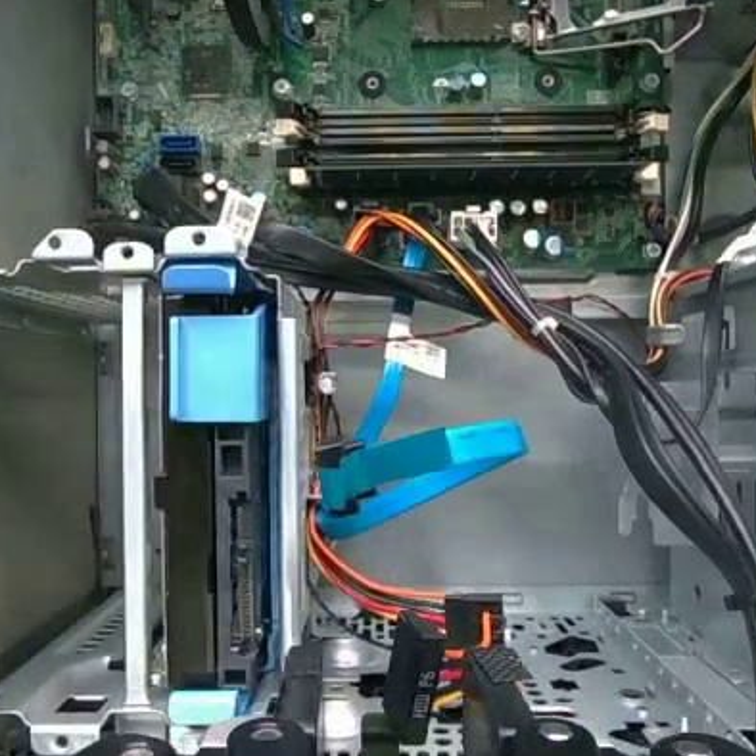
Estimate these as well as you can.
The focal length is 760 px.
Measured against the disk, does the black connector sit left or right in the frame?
right
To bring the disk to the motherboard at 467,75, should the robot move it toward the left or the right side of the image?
right
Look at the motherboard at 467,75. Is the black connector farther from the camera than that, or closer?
closer
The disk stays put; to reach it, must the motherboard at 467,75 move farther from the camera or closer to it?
closer
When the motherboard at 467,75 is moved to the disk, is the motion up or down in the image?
down
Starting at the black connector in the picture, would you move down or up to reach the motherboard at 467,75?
up
